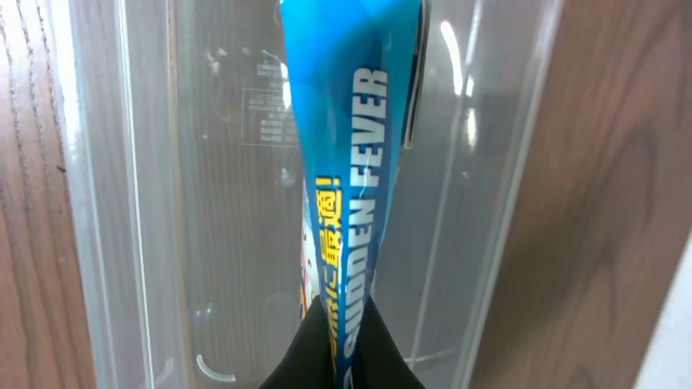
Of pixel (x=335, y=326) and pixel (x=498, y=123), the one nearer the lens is pixel (x=335, y=326).
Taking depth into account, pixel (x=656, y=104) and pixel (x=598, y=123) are 5.4 centimeters apart.
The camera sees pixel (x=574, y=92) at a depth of 23.8 centimeters.
